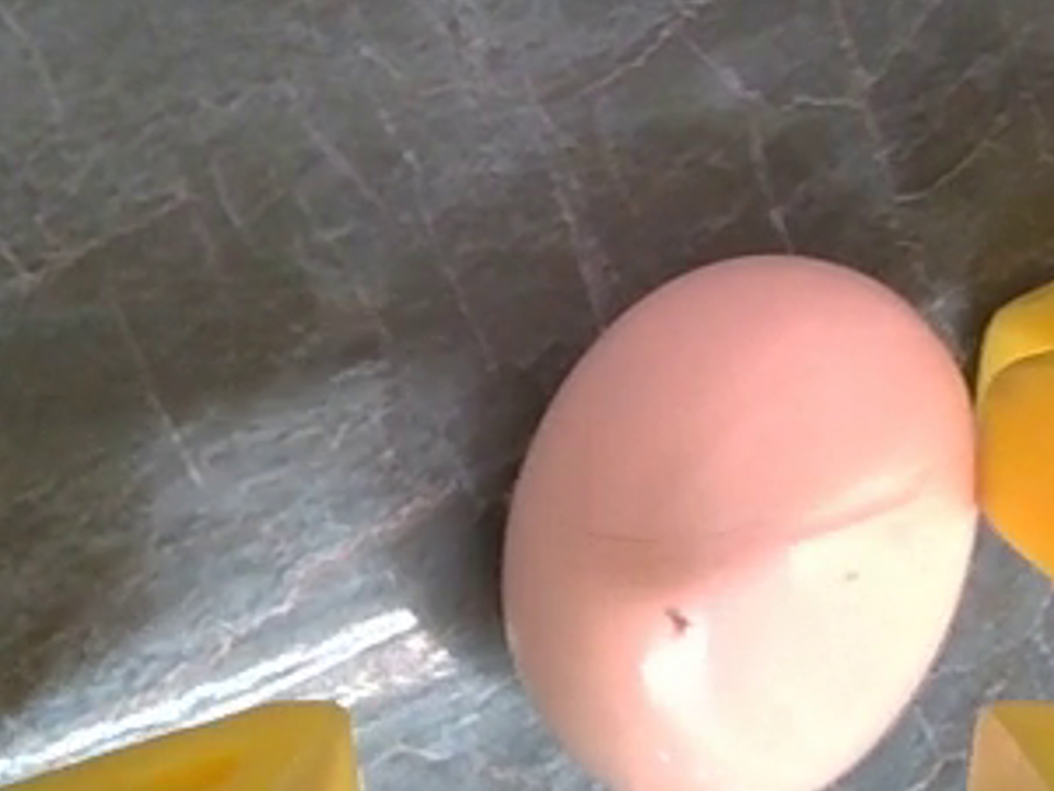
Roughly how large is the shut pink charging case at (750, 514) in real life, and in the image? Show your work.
Actual size ≈ 5.0 cm
Opposite edges: (613, 789), (870, 276)
Size in pixels = √((870 - 613)² + (789 - 276)²) = 574 px
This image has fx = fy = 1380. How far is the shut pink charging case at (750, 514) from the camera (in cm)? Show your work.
Distance from the camera = focal length × actual size / size in pixels = 1380 × 5.0 / 574 = 12.0 cm
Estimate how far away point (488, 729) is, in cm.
12.4
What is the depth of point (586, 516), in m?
0.110
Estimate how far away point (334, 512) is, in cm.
11.1
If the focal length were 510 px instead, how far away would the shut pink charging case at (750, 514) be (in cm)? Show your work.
Distance from the camera = focal length × actual size / size in pixels = 510 × 5.0 / 574 = 4.4 cm
